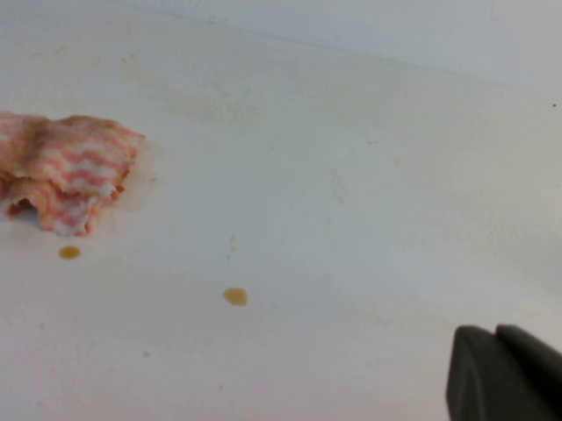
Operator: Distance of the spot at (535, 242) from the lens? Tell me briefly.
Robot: The spot at (535, 242) sits 36.9 cm from the camera.
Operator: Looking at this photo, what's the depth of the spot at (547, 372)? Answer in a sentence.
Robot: The range from the camera to the spot at (547, 372) is 9.3 cm.
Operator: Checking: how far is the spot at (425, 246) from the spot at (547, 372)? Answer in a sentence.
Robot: A straight line from the spot at (425, 246) to the spot at (547, 372) would be 26.0 cm long.
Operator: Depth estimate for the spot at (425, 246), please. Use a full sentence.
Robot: The camera's distance to the spot at (425, 246) comes out to 34.8 cm.
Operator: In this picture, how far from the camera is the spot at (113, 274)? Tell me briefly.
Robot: The spot at (113, 274) sits 29.2 cm from the camera.
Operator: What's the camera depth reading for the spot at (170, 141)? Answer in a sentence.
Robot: The distance from the camera to the spot at (170, 141) is 38.7 cm.
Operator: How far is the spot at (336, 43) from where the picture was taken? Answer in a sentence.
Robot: From the lens, the spot at (336, 43) is about 55.0 cm away.
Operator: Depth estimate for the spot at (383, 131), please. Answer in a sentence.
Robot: The spot at (383, 131) has a depth from the camera of 44.3 cm.
